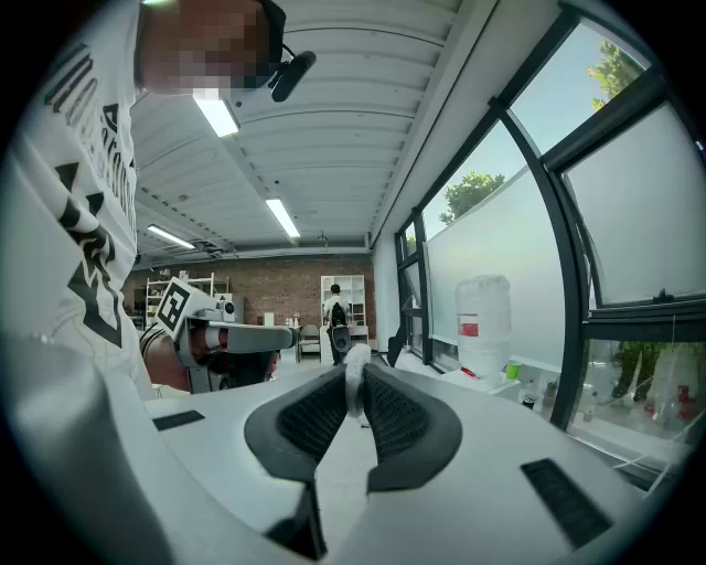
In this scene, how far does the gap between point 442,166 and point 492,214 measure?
2.740 ft

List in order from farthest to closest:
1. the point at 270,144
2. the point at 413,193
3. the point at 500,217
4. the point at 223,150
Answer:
the point at 413,193 → the point at 270,144 → the point at 223,150 → the point at 500,217

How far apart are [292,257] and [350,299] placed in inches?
72.31

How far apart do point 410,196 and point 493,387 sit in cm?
227.3

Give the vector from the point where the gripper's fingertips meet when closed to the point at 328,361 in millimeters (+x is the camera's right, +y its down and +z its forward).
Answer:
(-574, 1585, 3151)

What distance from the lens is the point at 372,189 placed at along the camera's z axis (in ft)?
7.531

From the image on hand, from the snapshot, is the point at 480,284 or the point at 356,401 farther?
the point at 480,284

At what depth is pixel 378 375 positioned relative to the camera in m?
0.089

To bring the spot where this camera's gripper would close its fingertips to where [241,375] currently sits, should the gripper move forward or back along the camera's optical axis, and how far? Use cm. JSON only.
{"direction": "forward", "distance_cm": 8.0}

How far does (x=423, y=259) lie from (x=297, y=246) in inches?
121.63

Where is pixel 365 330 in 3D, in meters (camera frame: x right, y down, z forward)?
(0.223, 1.087, 3.718)

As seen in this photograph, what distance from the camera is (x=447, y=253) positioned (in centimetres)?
171.5

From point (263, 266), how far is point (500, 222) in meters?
4.648

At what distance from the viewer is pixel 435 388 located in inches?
2.55

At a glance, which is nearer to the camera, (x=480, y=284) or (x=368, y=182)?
(x=480, y=284)

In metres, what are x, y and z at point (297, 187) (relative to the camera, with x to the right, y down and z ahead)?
(-0.847, -1.391, 2.127)

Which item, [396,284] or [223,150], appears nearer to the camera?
[223,150]

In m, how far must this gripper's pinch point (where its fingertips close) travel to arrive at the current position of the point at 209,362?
0.208

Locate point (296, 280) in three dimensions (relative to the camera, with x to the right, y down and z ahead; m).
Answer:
(-1.500, -0.059, 4.022)

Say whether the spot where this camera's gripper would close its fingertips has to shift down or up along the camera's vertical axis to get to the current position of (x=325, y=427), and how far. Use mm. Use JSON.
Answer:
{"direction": "down", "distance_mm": 28}

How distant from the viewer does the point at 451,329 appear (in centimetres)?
166.3

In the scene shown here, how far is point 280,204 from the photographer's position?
1970mm

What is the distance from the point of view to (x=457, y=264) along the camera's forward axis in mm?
1543

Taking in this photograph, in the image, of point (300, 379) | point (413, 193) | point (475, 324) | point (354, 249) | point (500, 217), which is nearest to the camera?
point (300, 379)

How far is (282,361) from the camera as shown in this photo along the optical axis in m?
3.300

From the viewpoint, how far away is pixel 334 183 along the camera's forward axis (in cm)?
213.4

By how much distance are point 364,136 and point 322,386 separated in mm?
2044
